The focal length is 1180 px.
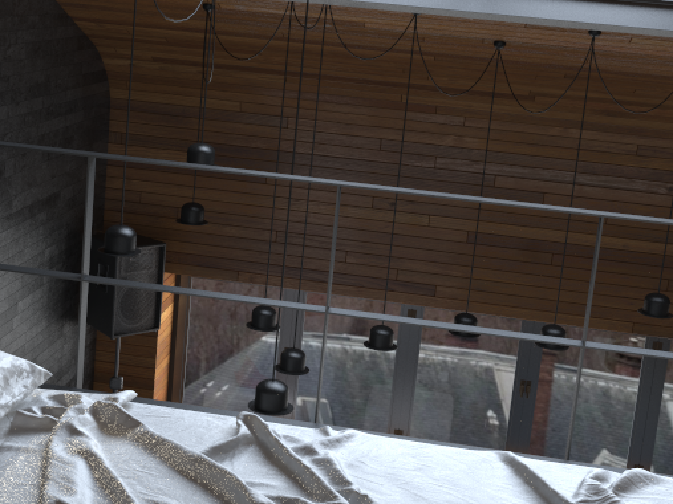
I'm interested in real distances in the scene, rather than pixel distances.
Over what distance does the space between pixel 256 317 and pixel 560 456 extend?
3619 millimetres

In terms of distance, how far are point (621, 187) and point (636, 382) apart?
67.5 inches

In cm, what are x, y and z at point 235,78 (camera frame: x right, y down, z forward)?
(-74, -127, 859)

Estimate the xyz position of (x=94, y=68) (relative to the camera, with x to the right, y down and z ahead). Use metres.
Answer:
(-1.76, -1.34, 8.48)

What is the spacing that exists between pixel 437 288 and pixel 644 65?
2479 mm

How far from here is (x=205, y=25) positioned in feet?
25.1

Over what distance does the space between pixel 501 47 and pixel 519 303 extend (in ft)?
7.88

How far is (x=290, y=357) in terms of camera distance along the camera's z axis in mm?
6975

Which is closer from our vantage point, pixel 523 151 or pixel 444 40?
pixel 444 40

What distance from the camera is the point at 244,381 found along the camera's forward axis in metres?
9.83

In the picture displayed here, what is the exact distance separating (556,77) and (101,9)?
9.91ft

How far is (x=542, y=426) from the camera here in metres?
9.60

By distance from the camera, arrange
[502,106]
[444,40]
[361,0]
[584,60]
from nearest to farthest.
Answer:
[361,0]
[584,60]
[444,40]
[502,106]

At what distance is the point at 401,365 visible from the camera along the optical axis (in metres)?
9.61

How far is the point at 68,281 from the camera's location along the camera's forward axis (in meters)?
8.53

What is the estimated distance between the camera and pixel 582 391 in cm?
950

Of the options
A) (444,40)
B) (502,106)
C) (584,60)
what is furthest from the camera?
(502,106)

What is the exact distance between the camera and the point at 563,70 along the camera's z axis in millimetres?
7597

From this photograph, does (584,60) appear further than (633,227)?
No

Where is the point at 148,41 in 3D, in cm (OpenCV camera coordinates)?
(-132, -148, 815)

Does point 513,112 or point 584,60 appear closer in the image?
point 584,60

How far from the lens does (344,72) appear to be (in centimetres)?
825

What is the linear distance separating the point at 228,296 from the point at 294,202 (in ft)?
15.1
